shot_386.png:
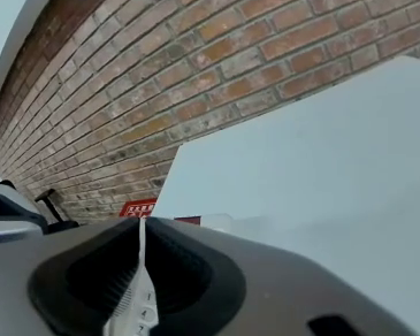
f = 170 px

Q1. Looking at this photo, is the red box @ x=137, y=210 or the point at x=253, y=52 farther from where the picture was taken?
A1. The red box @ x=137, y=210

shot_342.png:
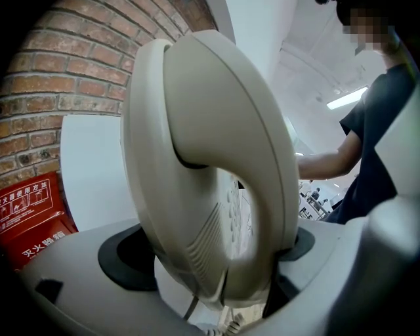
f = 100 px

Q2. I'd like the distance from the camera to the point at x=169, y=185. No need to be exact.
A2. 5 centimeters

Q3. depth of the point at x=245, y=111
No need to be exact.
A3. 5 centimeters

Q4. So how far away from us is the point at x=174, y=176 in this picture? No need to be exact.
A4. 5 centimeters

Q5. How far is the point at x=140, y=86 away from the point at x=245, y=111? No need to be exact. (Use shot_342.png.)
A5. 6 centimeters

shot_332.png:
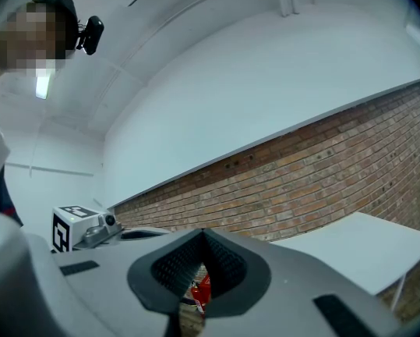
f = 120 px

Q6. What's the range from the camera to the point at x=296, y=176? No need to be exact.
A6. 70 centimeters

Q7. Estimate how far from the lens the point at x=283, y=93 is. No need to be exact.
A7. 67 centimeters

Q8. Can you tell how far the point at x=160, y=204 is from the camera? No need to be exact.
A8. 124 centimeters

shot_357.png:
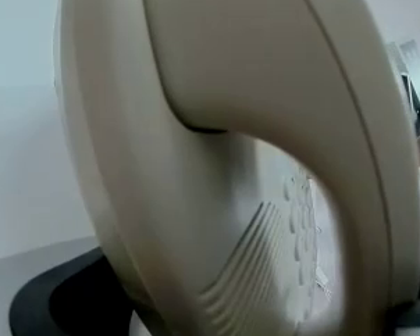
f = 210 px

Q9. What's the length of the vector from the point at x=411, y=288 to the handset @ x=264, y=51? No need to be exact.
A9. 9 centimeters

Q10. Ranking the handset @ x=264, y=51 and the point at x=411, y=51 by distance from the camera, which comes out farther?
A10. The point at x=411, y=51

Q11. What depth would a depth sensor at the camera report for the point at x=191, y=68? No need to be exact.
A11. 5 centimeters

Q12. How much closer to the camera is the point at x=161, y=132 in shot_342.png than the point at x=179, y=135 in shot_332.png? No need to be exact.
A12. 99 centimeters

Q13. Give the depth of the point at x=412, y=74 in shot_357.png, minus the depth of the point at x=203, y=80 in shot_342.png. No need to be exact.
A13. 7 centimeters

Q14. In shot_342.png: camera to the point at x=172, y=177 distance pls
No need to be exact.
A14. 5 centimeters

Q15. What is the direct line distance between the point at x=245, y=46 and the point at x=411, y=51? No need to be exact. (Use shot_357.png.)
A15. 20 centimeters

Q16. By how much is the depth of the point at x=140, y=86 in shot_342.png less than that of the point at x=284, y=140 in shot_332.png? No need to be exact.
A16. 72 centimeters

